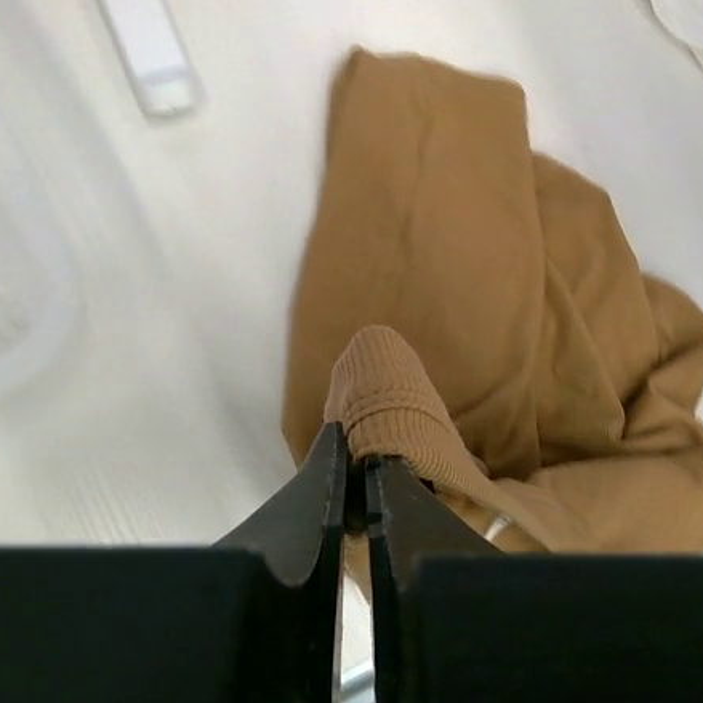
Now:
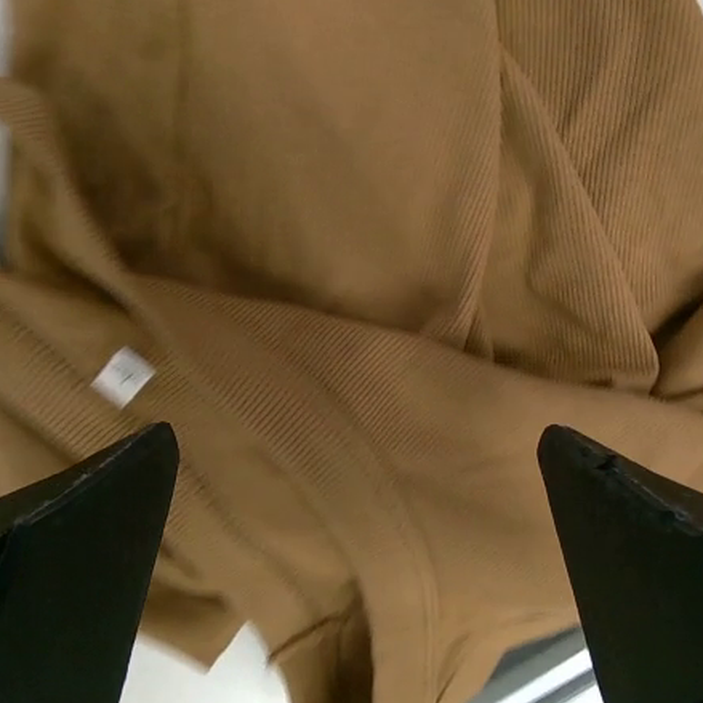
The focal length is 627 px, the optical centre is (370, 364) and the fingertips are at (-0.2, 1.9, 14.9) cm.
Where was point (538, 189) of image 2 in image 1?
[562, 320]
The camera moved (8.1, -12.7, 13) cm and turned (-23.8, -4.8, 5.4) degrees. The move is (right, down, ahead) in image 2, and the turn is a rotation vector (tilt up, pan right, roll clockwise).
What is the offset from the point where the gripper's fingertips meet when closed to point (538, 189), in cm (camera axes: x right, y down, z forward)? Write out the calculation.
In image 1: (562, 320)
Lens distortion: small
With the camera's turn undone = (562, 320) rotated by (23.8, 4.8, -5.4) degrees = (633, 2)
Disparity in y = 2 - 189 = -187 px
Pixels from centre = 2 - 364 = -362 px
Depth = (focal length * move down - pixels from centre * move ahead) / disparity = (627 * (-12.7) - (-362) * 13) / (-187) = (-7962.9 - (-4706)) / (-187) = -3256.9 / (-187) = 17.4 cm
Right of the camera = (x - centre x) * depth / focal length = (538 - 370) * 17.4 / 627 = 4.7 cm
Down from the camera = (y - centre y) * depth / focal length = (189 - 364) * 17.4 / 627 = -4.9 cm
Offset = (right, down, depth) - fingertips = (4.7, -4.9, 17.4) - (-0.2, 1.9, 14.9) = (4.9, -6.8, 2.5) cm
Between the fingers? no
